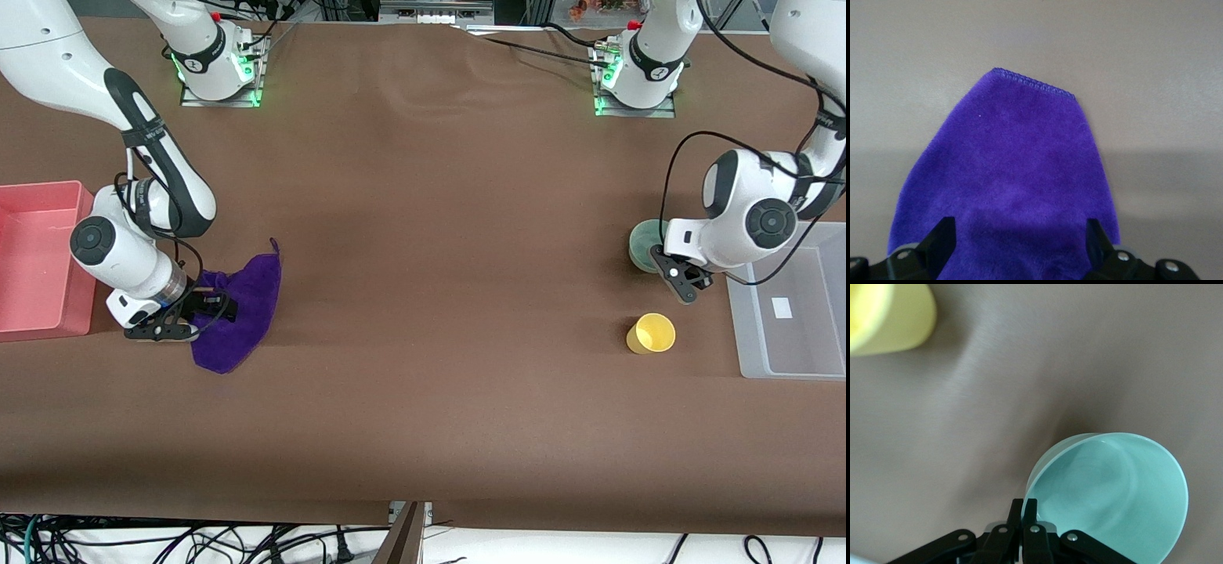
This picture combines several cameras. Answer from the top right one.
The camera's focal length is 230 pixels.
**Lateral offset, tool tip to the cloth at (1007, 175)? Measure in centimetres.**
left by 1.3 centimetres

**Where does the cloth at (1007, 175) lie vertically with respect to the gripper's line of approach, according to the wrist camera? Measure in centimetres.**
up by 3.2 centimetres

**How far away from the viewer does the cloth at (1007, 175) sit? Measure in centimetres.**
17.5 centimetres

